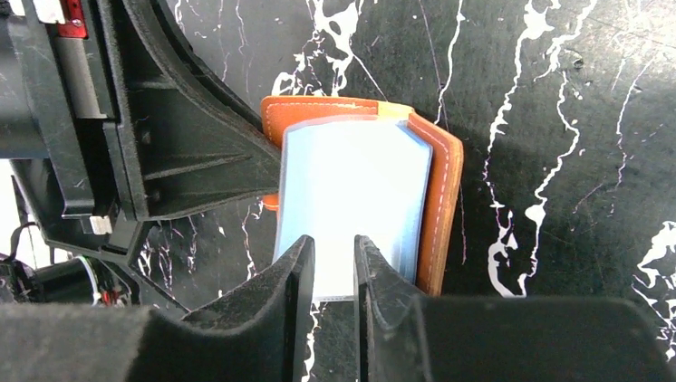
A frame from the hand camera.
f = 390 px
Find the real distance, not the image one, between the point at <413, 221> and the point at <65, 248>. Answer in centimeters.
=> Roughly 31.4 centimeters.
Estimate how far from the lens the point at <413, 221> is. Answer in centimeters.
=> Approximately 15.5 centimeters.
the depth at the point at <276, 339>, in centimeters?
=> It's about 8.2 centimeters away.
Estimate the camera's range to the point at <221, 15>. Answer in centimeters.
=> Roughly 24.9 centimeters from the viewpoint.
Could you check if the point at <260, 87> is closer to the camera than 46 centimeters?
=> yes
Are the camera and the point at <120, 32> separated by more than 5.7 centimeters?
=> yes
